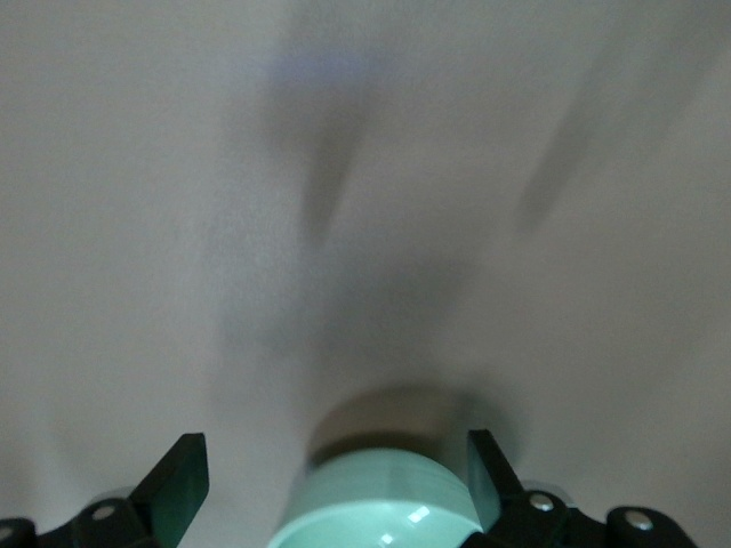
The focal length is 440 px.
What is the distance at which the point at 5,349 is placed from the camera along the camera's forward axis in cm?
24.0

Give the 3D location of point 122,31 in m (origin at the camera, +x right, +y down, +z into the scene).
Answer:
(-0.092, -0.091, 0.164)

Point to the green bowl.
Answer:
(382, 509)

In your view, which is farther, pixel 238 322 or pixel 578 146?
pixel 238 322

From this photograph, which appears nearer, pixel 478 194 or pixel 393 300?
pixel 478 194

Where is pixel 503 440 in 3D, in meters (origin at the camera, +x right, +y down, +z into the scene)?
(0.084, 0.103, 0.275)

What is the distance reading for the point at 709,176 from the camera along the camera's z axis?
0.192m

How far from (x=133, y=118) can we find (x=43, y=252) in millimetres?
86

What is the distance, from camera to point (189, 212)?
200mm

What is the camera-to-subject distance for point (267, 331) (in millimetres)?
234

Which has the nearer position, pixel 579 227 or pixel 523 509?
pixel 523 509

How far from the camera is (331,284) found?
220 millimetres

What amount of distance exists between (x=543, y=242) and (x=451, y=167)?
59 mm

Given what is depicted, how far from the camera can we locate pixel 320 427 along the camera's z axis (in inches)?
10.65

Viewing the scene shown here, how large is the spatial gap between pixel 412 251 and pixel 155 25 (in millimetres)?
138

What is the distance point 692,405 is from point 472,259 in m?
0.175

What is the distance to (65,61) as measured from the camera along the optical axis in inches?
6.64

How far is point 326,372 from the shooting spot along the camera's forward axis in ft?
0.816
